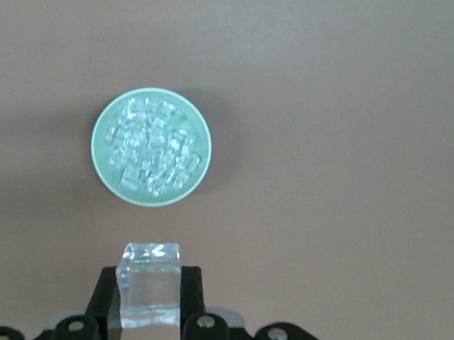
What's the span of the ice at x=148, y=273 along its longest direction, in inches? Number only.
1.2
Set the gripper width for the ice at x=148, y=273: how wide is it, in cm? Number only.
2.1
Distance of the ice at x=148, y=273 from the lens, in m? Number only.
0.142
